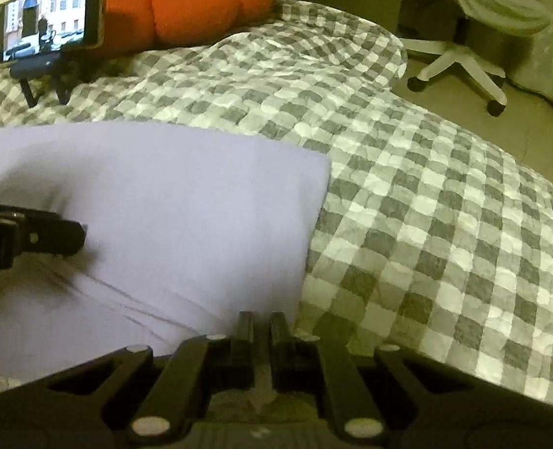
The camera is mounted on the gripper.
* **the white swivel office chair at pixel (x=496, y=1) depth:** 80.9cm.
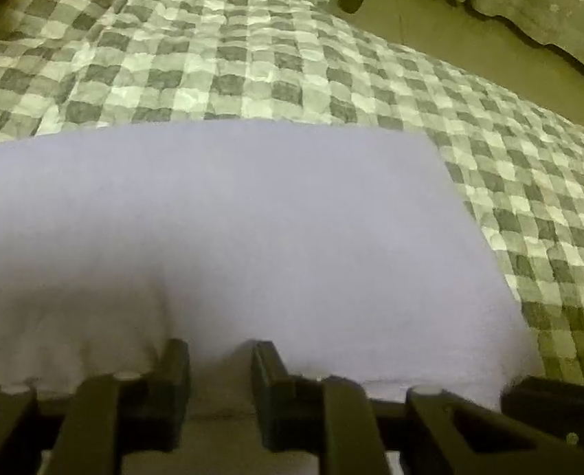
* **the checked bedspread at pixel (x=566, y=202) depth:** 32.5cm.
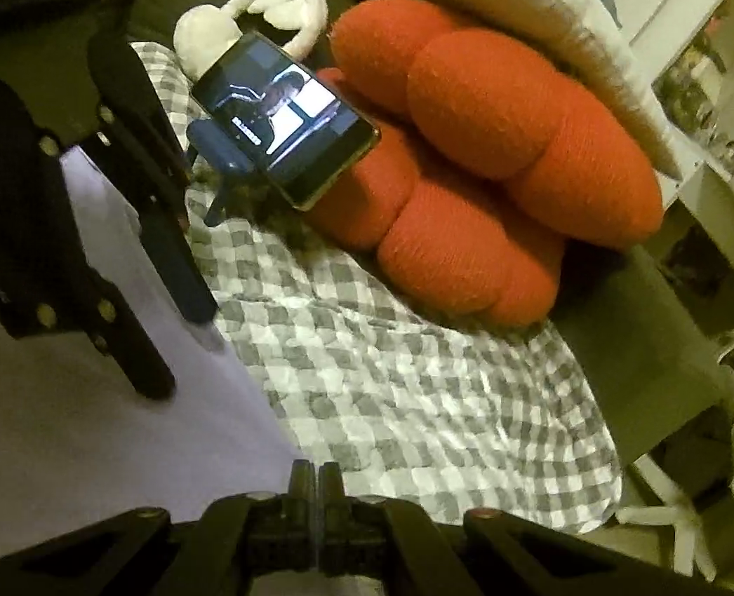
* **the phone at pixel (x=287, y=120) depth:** 35.6cm.
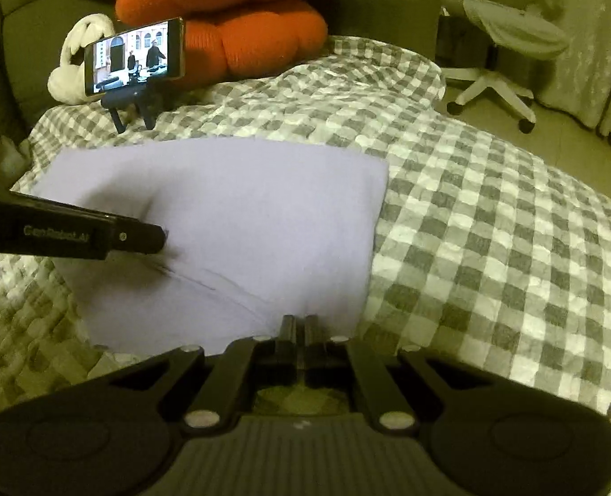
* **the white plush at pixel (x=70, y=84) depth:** 42.8cm.
